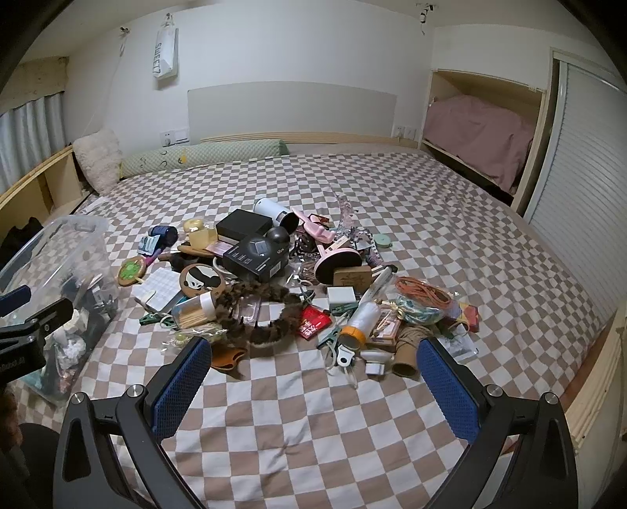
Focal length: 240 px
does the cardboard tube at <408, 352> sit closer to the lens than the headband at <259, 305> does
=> yes
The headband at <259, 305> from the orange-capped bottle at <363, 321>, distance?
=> 0.195 m
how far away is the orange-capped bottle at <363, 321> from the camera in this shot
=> 0.374 m
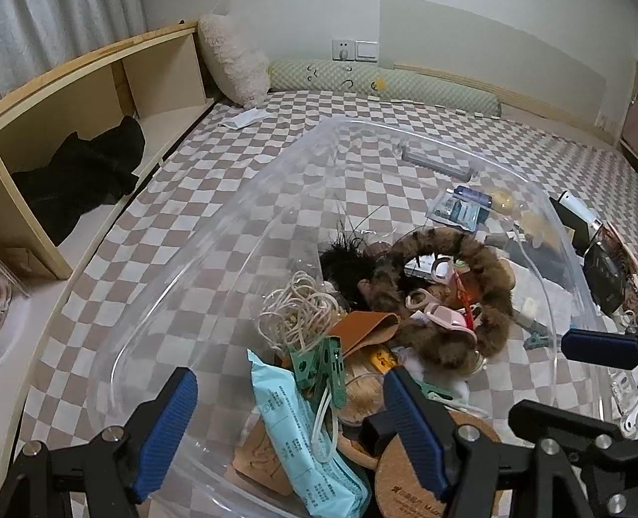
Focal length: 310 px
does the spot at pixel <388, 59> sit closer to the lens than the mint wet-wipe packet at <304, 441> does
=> no
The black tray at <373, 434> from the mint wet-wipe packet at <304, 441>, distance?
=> 0.054 m
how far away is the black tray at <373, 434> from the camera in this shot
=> 0.187 m
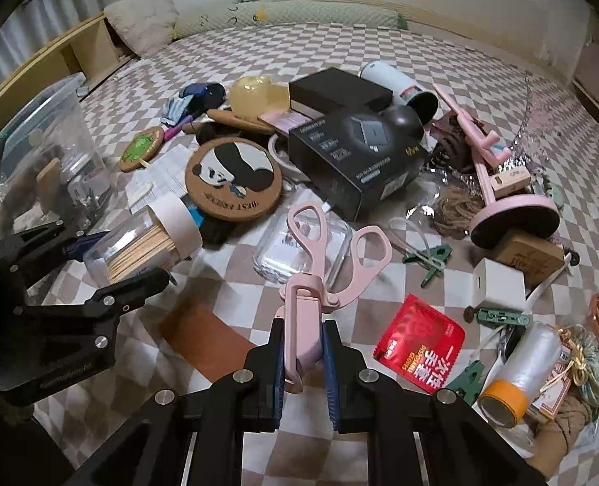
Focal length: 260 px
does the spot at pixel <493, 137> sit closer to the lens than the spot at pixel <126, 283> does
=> no
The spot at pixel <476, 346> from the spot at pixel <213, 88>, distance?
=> 0.494 m
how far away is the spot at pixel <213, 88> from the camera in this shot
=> 0.356 m
